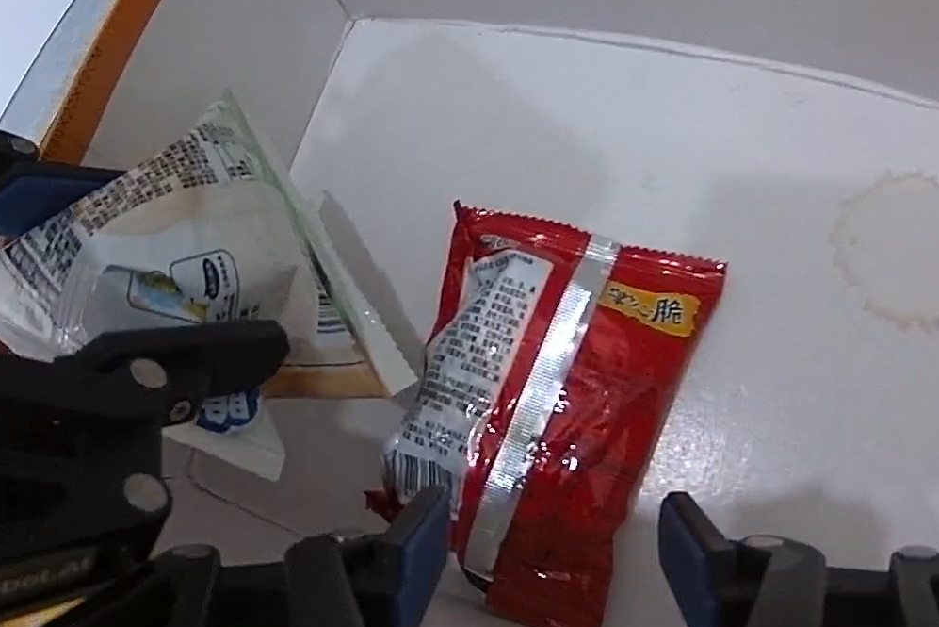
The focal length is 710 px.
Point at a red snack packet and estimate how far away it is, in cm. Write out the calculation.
Location: (564, 337)
Opposite edges: (487, 596), (593, 235)
Span in the image = √((593 − 487)² + (596 − 235)²) = 376 px
Actual span ≈ 11.3 cm
Depth = focal length × actual span / span in the image = 710 × 11.3 / 376 = 21.3 cm
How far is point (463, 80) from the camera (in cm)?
25.9
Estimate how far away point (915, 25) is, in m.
0.187
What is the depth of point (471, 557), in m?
0.200
